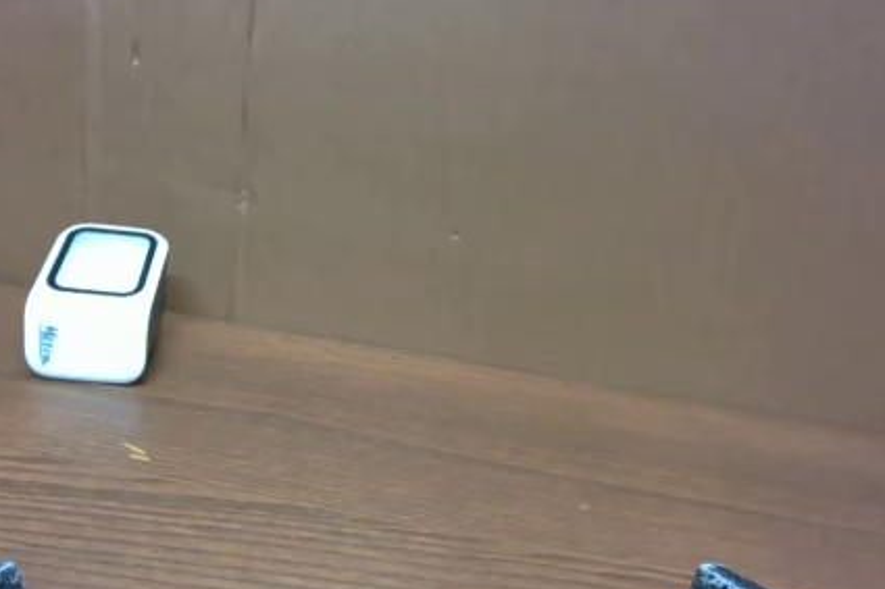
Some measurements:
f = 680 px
To fit around the scanner, the fingers should spread 9.6 cm.
The distance between the camera and the scanner comes out to 49.7 cm.
